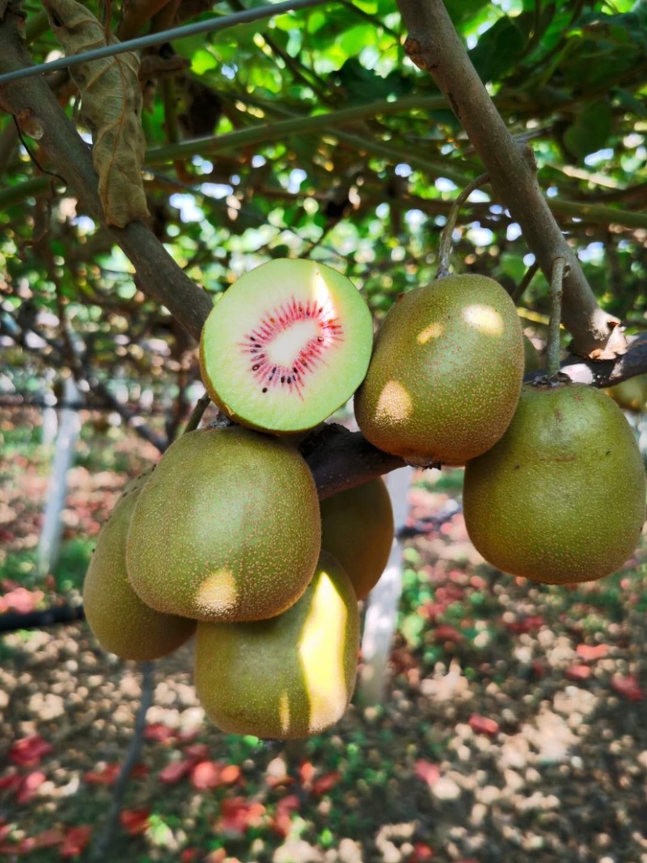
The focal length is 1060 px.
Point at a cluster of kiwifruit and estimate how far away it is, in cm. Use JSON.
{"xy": [253, 516], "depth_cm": 28.4}
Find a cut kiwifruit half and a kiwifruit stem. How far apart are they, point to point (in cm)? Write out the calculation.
Cut kiwifruit half: pixel (286, 345), depth ≈ 29.9 cm
Kiwifruit stem: pixel (555, 317), depth ≈ 29.9 cm
Offset in the image plane ≈ 7.6 cm
Depth offset = 29.9 − 29.9 = 0.0 cm
Distance = √(offset in the image plane² + depth offset²) = √(7.6² + 0.0²) = 7.6 cm
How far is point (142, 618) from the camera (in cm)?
32.7
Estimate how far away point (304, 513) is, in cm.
29.2
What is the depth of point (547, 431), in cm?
30.4
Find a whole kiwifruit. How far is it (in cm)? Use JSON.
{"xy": [225, 528], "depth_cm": 28.4}
